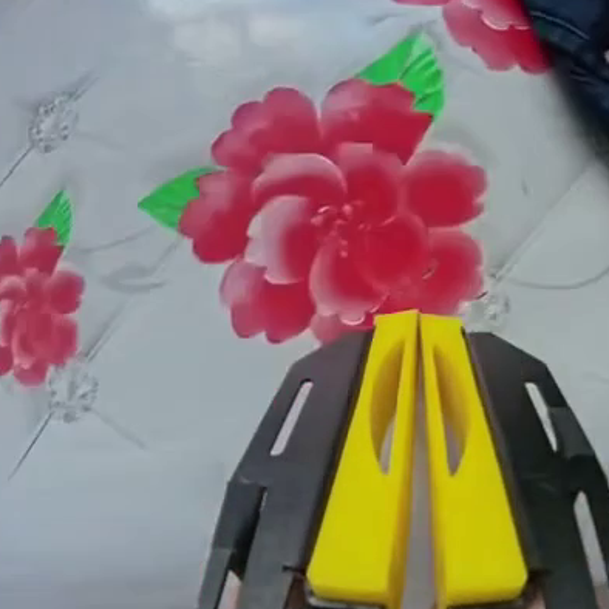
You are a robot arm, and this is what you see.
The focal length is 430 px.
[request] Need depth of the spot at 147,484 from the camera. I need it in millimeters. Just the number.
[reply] 239
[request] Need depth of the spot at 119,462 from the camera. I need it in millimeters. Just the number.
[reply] 246
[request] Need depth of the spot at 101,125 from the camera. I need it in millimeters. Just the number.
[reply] 272
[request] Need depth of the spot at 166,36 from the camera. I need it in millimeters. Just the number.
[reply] 273
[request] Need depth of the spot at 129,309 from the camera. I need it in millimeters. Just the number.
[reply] 249
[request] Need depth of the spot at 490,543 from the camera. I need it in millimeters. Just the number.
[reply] 57
